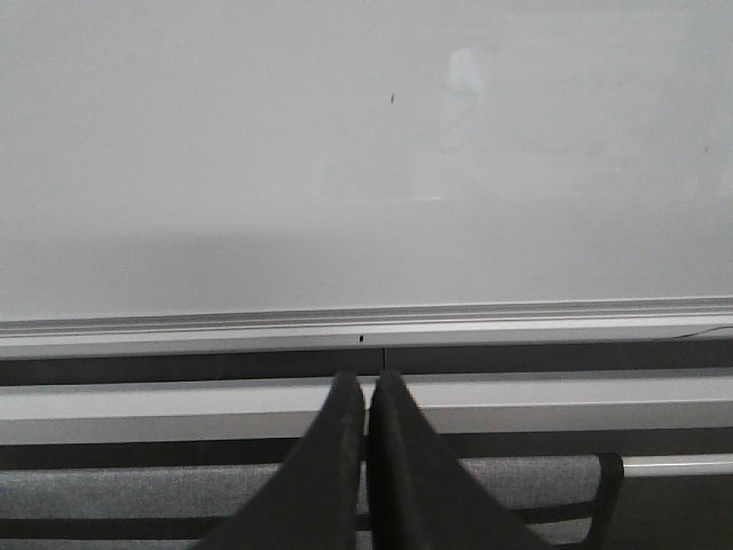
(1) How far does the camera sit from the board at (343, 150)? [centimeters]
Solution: I'd say 23.6 centimeters.
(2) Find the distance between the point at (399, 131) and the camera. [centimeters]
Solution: 23.3 centimeters from the camera.
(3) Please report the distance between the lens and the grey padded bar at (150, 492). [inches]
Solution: The depth is 12.4 inches.
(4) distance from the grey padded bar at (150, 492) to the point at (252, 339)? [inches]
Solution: Approximately 4.7 inches.
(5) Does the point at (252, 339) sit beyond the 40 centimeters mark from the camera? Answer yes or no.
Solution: No
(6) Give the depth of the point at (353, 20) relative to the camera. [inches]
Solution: Looks like 8.3 inches.
